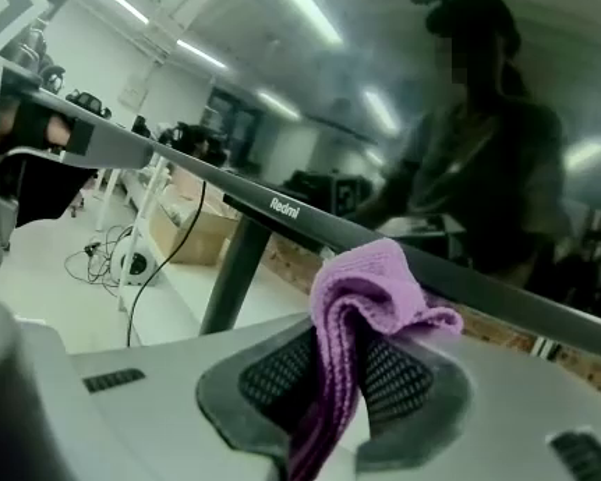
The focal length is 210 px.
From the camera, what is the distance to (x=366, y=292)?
0.095 m

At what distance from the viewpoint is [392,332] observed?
0.081 m

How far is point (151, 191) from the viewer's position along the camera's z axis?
1.023 m

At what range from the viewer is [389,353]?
0.076 metres

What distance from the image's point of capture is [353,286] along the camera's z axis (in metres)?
0.096
